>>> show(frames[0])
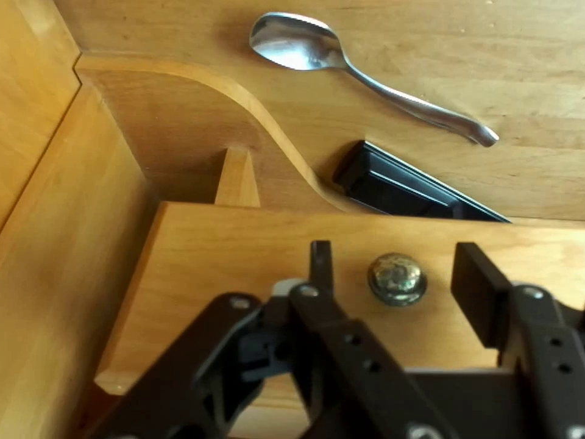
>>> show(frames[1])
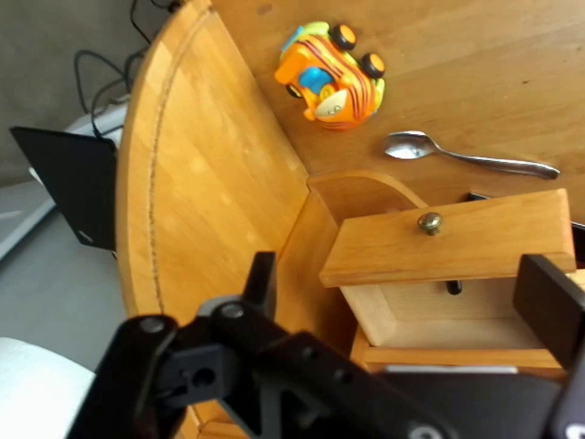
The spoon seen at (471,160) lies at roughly twenty-one inches from the camera.
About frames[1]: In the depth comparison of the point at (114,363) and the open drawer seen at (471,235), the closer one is the point at (114,363).
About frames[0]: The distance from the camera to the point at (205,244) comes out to seven inches.
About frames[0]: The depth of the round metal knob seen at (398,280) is six inches.
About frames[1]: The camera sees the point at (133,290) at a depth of fourteen inches.
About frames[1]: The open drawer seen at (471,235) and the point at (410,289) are four inches apart.
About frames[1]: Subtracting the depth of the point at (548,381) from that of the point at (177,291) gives thirteen inches.
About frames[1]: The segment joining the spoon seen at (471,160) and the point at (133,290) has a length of sixteen inches.
